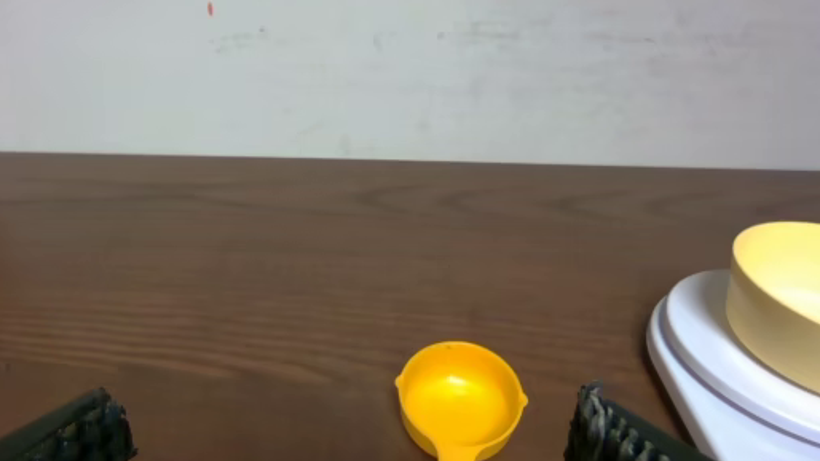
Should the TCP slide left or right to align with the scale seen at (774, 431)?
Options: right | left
right
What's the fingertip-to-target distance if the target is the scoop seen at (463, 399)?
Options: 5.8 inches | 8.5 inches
8.5 inches
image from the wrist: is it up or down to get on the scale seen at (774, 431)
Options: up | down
down
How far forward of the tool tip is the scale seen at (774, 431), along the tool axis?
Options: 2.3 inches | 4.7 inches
4.7 inches
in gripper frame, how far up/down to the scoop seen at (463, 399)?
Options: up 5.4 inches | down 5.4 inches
down 5.4 inches
